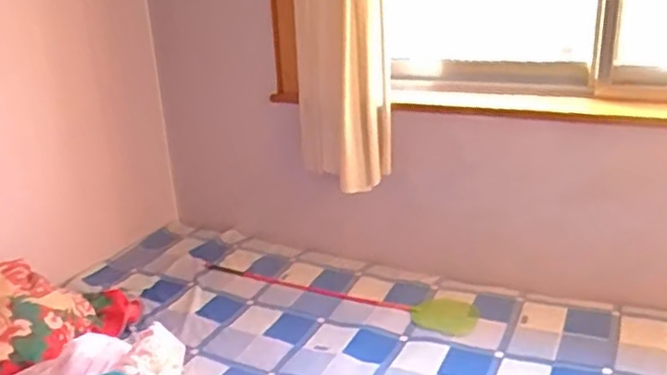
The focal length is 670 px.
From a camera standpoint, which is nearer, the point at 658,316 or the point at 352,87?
the point at 658,316

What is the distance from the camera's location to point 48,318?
1.373 metres

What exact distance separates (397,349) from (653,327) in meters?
0.512

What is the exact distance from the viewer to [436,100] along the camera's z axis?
1534 millimetres

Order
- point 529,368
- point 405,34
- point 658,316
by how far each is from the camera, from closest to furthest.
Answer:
point 529,368 → point 658,316 → point 405,34

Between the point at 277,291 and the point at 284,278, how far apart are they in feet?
0.171

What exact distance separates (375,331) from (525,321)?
314 millimetres

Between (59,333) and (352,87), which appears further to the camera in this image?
(352,87)

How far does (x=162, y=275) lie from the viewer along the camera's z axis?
1733 millimetres

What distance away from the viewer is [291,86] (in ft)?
5.561

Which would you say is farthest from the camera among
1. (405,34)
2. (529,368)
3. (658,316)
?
(405,34)

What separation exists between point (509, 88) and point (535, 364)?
0.589m

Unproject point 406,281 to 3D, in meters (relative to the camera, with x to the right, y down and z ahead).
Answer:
(0.170, 0.223, 1.589)

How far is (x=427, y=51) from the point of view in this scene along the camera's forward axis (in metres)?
1.607

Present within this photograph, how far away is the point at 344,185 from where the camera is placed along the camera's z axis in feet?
5.310

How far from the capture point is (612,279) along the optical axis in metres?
2.322

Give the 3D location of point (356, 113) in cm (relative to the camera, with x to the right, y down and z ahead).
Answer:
(5.4, -18.1, 166.5)

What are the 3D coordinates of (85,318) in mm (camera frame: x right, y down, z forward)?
(-561, 295, 1479)

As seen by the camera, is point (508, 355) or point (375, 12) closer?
point (508, 355)

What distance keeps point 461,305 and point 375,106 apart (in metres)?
0.495

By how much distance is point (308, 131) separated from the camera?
177.9 centimetres

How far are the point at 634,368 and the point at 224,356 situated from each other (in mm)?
794

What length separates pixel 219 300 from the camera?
5.328 feet
